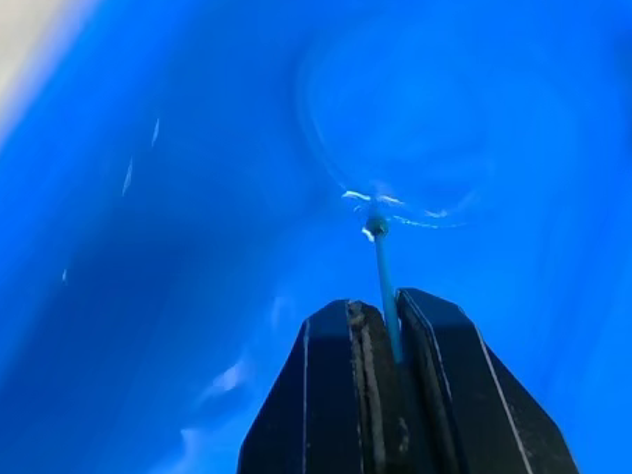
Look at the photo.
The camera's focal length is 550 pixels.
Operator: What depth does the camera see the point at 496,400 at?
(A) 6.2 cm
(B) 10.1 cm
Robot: A
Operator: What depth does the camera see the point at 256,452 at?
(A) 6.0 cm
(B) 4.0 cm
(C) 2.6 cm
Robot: A
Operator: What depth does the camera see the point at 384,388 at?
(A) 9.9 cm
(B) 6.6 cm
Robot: B
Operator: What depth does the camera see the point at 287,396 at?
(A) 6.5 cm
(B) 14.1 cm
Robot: A
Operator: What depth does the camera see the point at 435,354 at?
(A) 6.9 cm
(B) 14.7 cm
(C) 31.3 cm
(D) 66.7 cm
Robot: A
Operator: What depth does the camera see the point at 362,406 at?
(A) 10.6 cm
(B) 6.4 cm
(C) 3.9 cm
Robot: B
